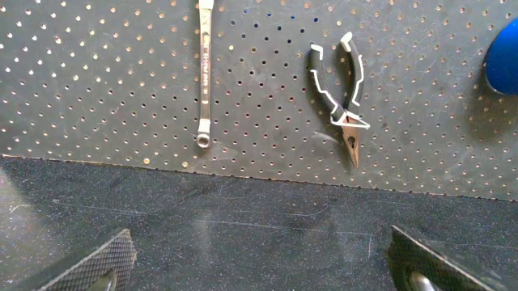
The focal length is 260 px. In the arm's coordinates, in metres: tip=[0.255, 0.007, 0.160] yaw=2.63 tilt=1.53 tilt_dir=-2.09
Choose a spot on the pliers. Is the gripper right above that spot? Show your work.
Pliers: pixel (346, 118)
Spot straight below the gripper: below the image
Offset right in the image ~ 0.099 m
Offset up in the image ~ 0.228 m
Image right, in the arm's axes = (cos(yaw), sin(yaw)) = (cos(2.63), sin(2.63)) = (-0.872, 0.490)
Image up, in the arm's axes = (-sin(yaw), cos(yaw)) = (-0.490, -0.872)
Move = offset right * image right + offset up * image up = 0.099 * (-0.872, 0.490) + 0.228 * (-0.490, -0.872) = (-0.198, -0.150) m
New position = tip + move = (0.255, 0.007) + (-0.198, -0.150) = (0.057, -0.143) m
Length of the move = sqrt((-0.198)**2 + (-0.150)**2) = 0.248 m
Lined up (within 0.02 m)? 0.248 >= 0.02, so no
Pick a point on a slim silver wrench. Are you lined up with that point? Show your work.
Slim silver wrench: pixel (204, 44)
Spot straight below the gripper: below the image
Offset right in the image ~ -0.073 m
Offset up in the image ~ 0.231 m
Image right, in the arm's axes = (cos(yaw), sin(yaw)) = (cos(2.63), sin(2.63)) = (-0.872, 0.490)
Image up, in the arm's axes = (-sin(yaw), cos(yaw)) = (-0.490, -0.872)
Move = offset right * image right + offset up * image up = -0.073 * (-0.872, 0.490) + 0.231 * (-0.490, -0.872) = (-0.050, -0.237) m
New position = tip + move = (0.255, 0.007) + (-0.050, -0.237) = (0.205, -0.230) m
Length of the move = sqrt((-0.050)**2 + (-0.237)**2) = 0.242 m
Lined up (within 0.02 m)? 0.242 >= 0.02, so no
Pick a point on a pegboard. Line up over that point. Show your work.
Pegboard: pixel (99, 75)
Spot straight below the gripper: below the image
Offset right in the image ~ -0.195 m
Offset up in the image ~ 0.228 m
Image right, in the arm's axes = (cos(yaw), sin(yaw)) = (cos(2.63), sin(2.63)) = (-0.872, 0.490)
Image up, in the arm's axes = (-sin(yaw), cos(yaw)) = (-0.490, -0.872)
Move = offset right * image right + offset up * image up = -0.195 * (-0.872, 0.490) + 0.228 * (-0.490, -0.872) = (0.058, -0.294) m
New position = tip + move = (0.255, 0.007) + (0.058, -0.294) = (0.313, -0.287) m
Length of the move = sqrt(0.058**2 + (-0.294)**2) = 0.300 m
Lined up before the move (within 0.02 m)? 0.300 >= 0.02, so no
